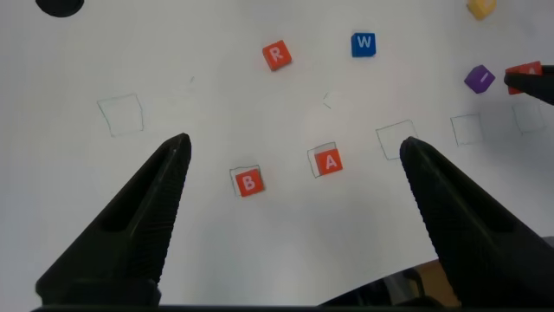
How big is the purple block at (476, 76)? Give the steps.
True size ≈ 3.4 cm
Endpoints: (471, 71), (487, 87)
Size in the image = √((487 - 471)² + (87 - 71)²) = 23 px
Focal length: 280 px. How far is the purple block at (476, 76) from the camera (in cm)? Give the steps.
Distance = focal length × true size / size in the image = 280 × 3.4 / 23 = 41.4 cm
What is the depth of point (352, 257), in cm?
39.3
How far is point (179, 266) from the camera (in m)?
0.36
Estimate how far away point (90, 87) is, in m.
0.36
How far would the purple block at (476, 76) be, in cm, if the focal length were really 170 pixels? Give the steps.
Distance = focal length × true size / size in the image = 170 × 3.4 / 23 = 25.1 cm
